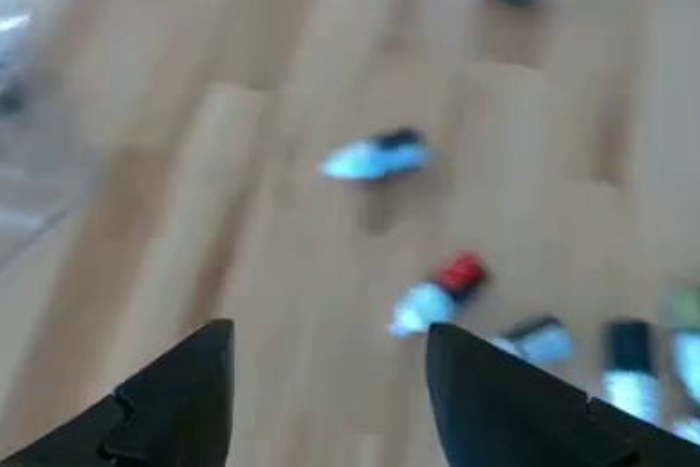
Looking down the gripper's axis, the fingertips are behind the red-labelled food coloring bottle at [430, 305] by 139 millimetres.
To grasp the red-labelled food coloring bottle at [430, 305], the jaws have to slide right.
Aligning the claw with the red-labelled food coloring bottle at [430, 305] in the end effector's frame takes 53 millimetres to the right and 56 millimetres down.
